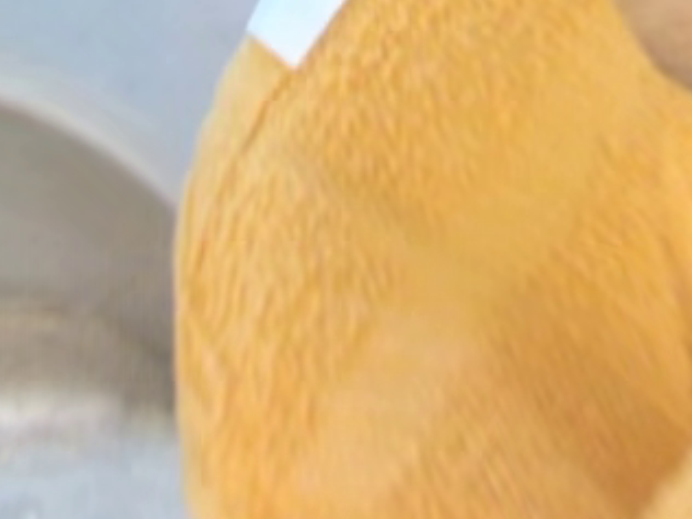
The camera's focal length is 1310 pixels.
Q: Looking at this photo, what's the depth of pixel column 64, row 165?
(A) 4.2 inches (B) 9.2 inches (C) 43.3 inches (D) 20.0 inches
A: B
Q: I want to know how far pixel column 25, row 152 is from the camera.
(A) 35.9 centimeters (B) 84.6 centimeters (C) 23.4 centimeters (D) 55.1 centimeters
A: C
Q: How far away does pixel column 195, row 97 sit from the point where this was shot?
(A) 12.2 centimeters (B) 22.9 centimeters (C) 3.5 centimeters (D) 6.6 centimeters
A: B
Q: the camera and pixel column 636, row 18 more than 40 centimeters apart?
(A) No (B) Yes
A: A
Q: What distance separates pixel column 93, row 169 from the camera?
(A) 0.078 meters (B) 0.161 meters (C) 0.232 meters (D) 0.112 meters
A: C
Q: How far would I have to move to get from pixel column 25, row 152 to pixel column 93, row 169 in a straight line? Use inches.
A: 0.5 inches
